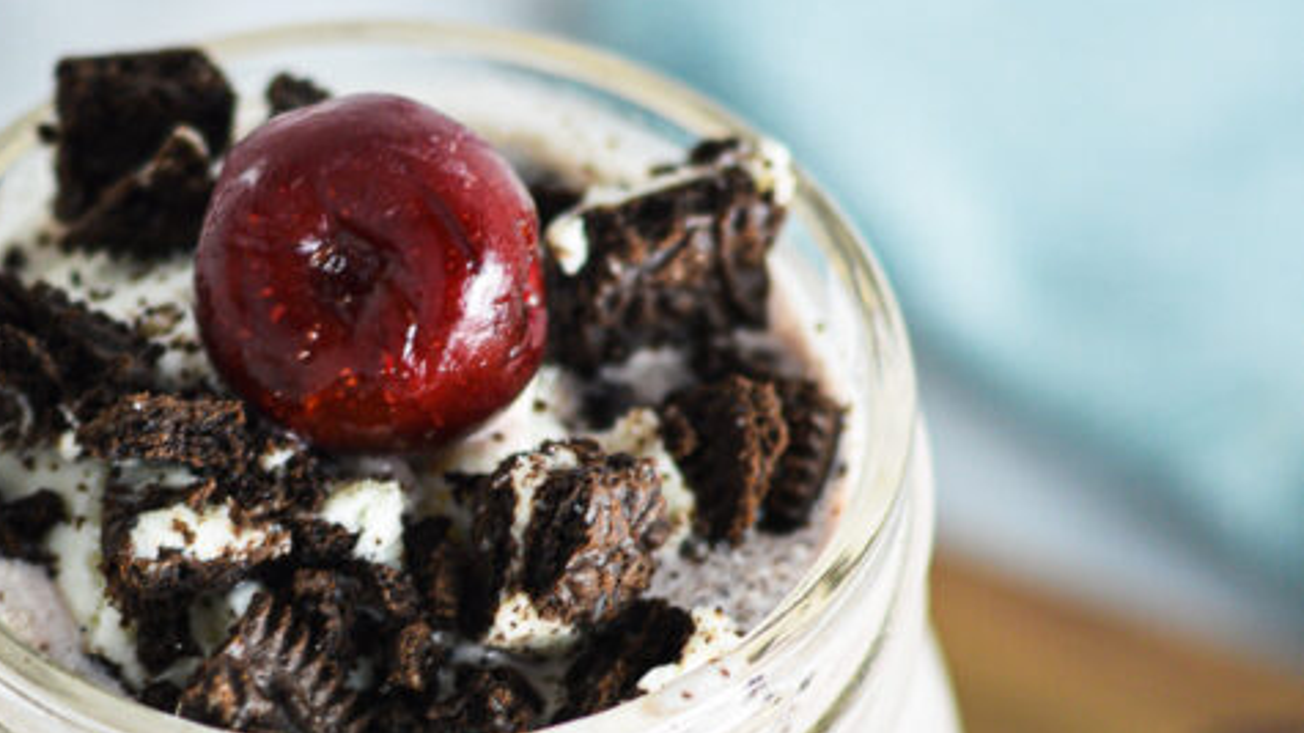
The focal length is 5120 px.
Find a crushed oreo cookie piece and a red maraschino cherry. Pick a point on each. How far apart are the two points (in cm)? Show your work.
Crushed oreo cookie piece: pixel (4, 358), depth ≈ 33.4 cm
Red maraschino cherry: pixel (371, 275), depth ≈ 31.5 cm
Offset in the image plane ≈ 2.4 cm
Depth offset = 33.4 − 31.5 = 1.9 cm
Distance = √(offset in the image plane² + depth offset²) = √(2.4² + 1.9²) = 3.1 cm
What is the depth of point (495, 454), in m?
0.330
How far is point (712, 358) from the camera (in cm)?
34.1
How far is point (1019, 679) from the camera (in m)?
0.468
